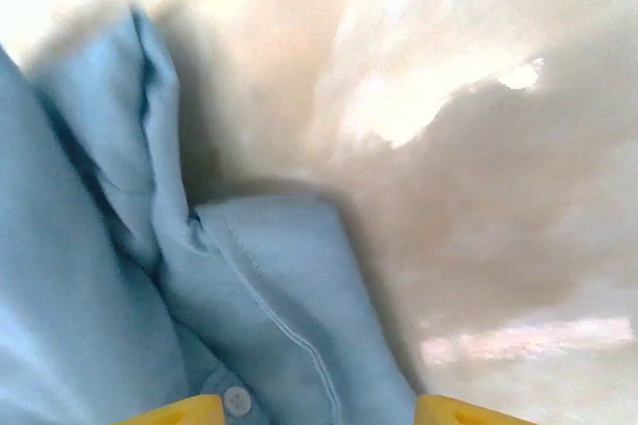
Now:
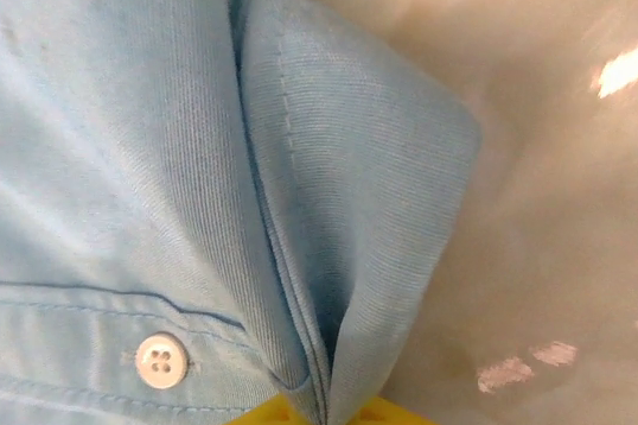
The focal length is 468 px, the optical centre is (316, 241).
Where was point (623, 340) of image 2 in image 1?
out of view
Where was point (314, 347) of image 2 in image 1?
moved
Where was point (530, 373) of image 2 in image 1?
out of view
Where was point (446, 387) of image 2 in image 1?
out of view
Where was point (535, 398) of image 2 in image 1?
out of view
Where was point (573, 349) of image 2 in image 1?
out of view
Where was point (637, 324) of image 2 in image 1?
out of view
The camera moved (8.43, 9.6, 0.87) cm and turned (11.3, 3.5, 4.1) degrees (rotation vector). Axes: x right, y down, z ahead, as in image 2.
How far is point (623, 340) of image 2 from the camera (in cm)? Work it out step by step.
Same point in image 1: out of view, so can't triangulate
Depth: about 10.8 cm
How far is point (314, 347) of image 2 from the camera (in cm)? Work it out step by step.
Same point in image 1: it moved, so can't triangulate
Depth: about 8.8 cm
